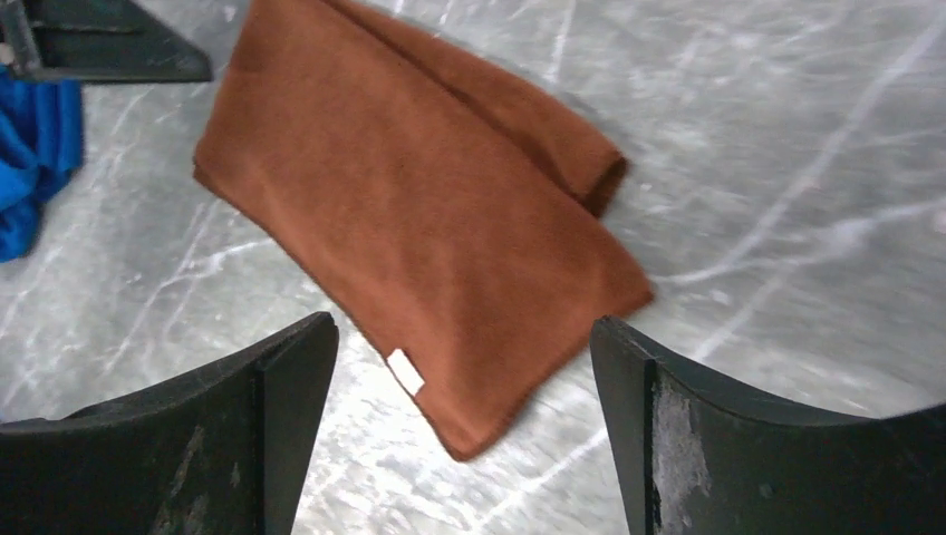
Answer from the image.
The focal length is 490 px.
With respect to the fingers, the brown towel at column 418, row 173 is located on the left.
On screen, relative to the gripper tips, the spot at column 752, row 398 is lower.
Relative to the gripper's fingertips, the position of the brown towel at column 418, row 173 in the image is higher.
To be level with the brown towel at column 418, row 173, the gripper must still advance 5.1 inches.
